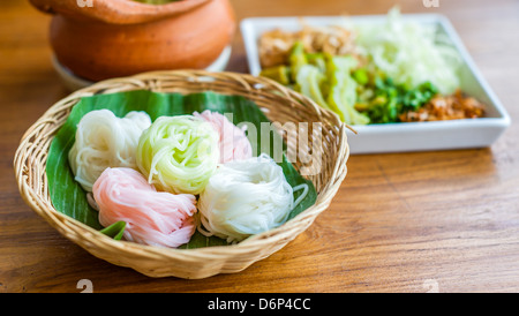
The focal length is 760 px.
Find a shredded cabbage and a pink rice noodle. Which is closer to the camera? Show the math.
Shredded cabbage: pixel (411, 53), depth ≈ 72.4 cm
Pink rice noodle: pixel (144, 209), depth ≈ 50.3 cm
Compare the depths: 50.3 < 72.4
Closer: pink rice noodle
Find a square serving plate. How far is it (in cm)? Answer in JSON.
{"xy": [404, 129], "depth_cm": 62.5}
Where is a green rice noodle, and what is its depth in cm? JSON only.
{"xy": [179, 153], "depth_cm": 53.7}
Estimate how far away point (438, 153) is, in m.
0.652
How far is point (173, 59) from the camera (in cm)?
64.9
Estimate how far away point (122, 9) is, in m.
0.587
